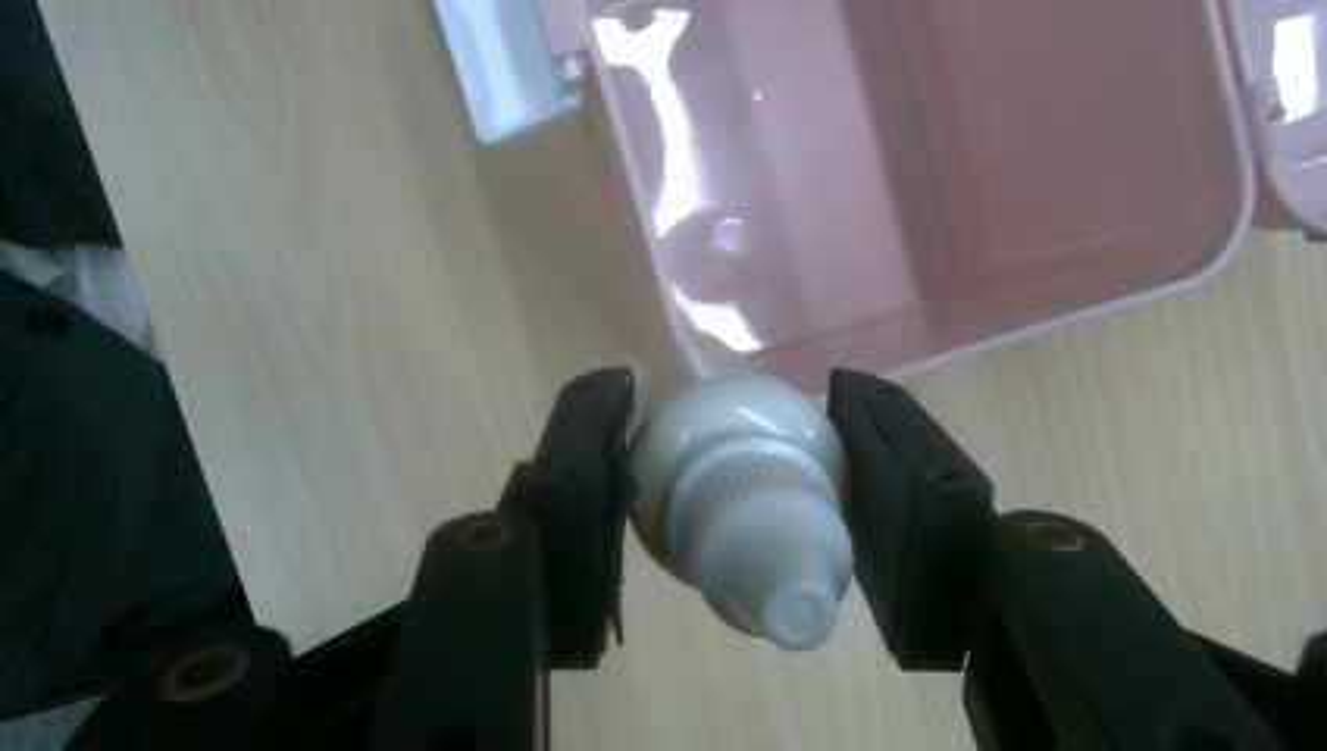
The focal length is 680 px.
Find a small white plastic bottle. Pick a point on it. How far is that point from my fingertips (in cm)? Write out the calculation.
Where the fingertips would meet: pixel (716, 415), depth ≈ 11.2 cm
Small white plastic bottle: pixel (740, 470), depth ≈ 7.6 cm
Forward = object depth - fingertip depth = 7.6 - 11.2 = -3.6 cm
Right of the fingertips ≈ 0.0 cm
Down from the fingertips ≈ 0.4 cm
Distance = sqrt(forward^2 + right^2 + down^2) = sqrt((-3.6)^2 + 0.0^2 + 0.4^2) = 3.6 cm
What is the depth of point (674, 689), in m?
0.303
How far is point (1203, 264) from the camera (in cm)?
17.2
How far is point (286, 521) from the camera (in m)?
0.272
